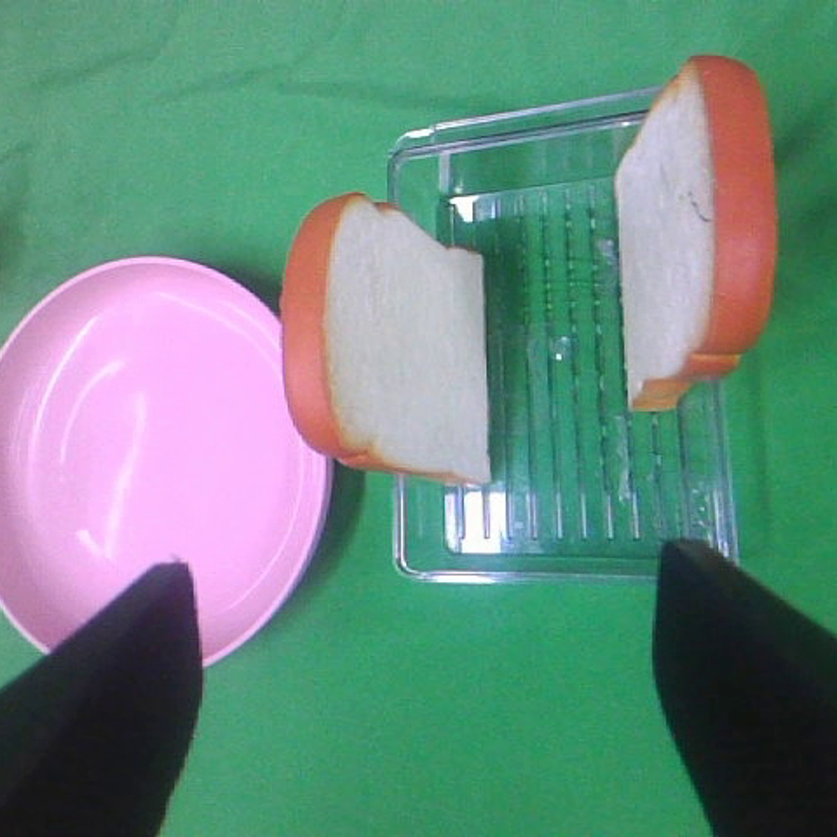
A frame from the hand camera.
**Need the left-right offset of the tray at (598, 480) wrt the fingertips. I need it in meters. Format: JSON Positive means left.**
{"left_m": -0.088}

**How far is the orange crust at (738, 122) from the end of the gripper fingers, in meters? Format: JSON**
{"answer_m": 0.208}

